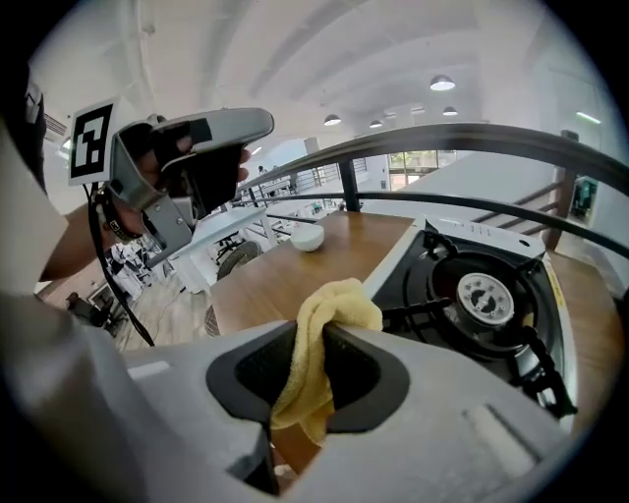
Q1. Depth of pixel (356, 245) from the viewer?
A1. 40.0 centimeters

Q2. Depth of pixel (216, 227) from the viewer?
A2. 116.0 centimeters

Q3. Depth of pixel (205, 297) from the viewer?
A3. 171.2 centimeters

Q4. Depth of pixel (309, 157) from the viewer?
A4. 71.4 centimeters

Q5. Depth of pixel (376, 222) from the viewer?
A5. 48.3 centimeters

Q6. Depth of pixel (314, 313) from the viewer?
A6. 9.6 centimeters

